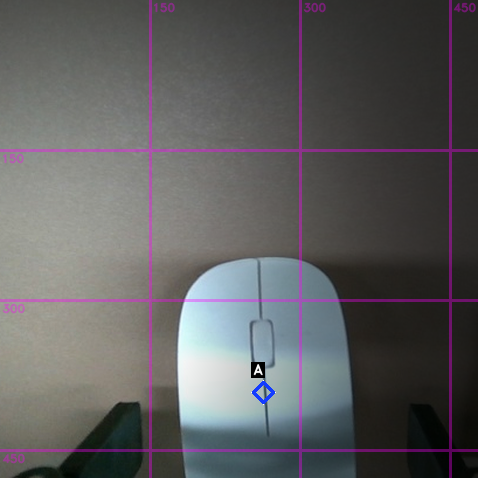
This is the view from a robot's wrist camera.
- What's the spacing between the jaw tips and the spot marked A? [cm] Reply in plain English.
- Straight-line range from the fingertips to the spot marked A: 2.1 centimetres.
